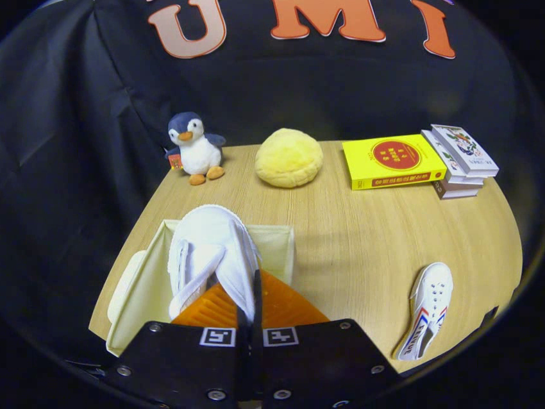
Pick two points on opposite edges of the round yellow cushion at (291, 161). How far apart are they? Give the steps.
Actual size ≈ 15.8 cm
Opposite edges: (260, 145), (317, 174)
Apparent size = √((317 - 260)² + (174 - 145)²) = 64 px
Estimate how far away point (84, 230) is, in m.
0.671
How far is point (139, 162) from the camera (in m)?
0.902
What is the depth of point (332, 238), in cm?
39.1
